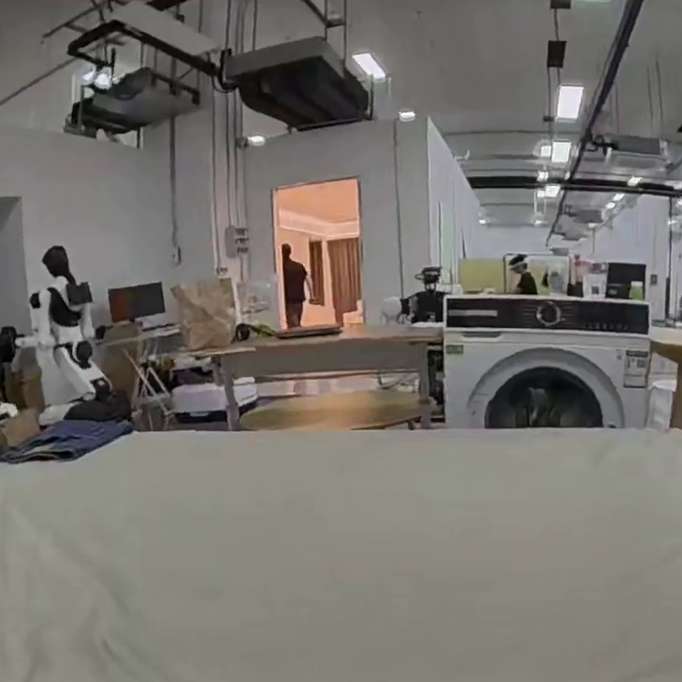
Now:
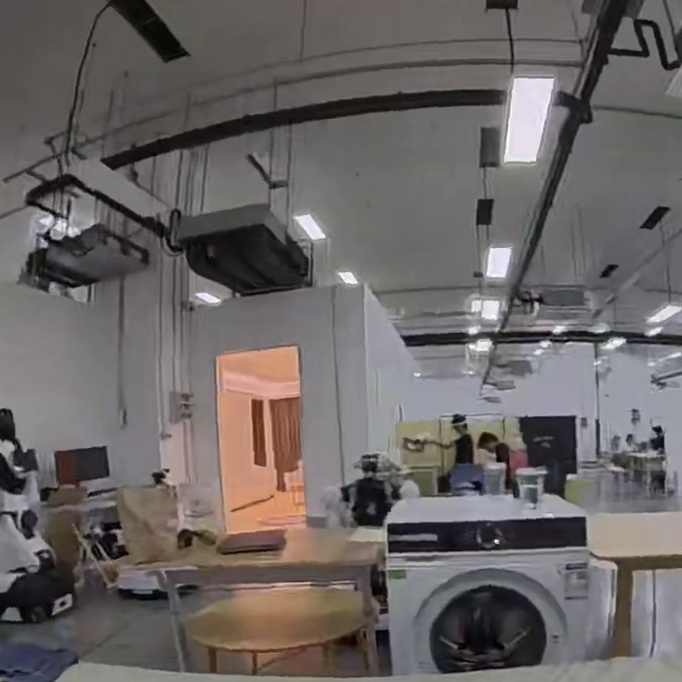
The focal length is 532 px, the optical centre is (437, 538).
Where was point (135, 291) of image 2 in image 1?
[186, 131]
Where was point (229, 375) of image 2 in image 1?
[287, 214]
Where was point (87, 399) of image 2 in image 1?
[140, 240]
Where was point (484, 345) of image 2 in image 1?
[553, 191]
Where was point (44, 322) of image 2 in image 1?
[93, 168]
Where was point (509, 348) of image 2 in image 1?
[579, 196]
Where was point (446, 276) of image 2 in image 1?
[514, 119]
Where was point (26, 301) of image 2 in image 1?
[73, 148]
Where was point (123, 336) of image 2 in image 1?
[175, 176]
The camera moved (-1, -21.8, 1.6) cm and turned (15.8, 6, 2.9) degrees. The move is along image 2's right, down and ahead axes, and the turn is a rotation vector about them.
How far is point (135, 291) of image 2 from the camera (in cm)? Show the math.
Match in image 1: (186, 131)
Lens distortion: too large to triangulate
Estimated depth ≈ 526.2 cm
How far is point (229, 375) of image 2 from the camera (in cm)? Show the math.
Match in image 1: (287, 214)
Lens distortion: too large to triangulate
Estimated depth ≈ 643.2 cm
